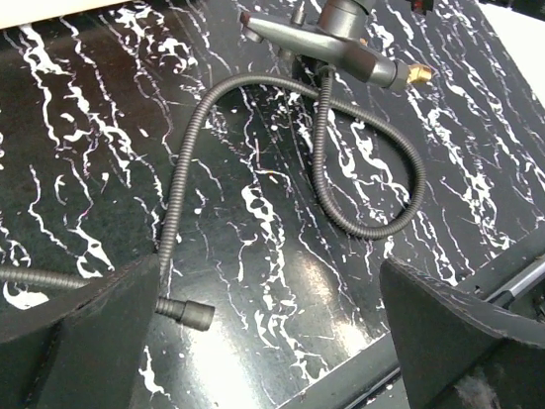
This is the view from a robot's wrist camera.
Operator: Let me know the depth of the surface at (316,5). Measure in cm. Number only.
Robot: 53.6
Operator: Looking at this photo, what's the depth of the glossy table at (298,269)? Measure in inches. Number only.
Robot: 15.5
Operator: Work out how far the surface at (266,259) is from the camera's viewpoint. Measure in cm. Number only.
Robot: 38.4
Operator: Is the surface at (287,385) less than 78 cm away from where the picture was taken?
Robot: Yes
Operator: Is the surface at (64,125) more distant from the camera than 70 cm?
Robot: No
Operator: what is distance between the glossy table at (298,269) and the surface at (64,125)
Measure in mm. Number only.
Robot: 262
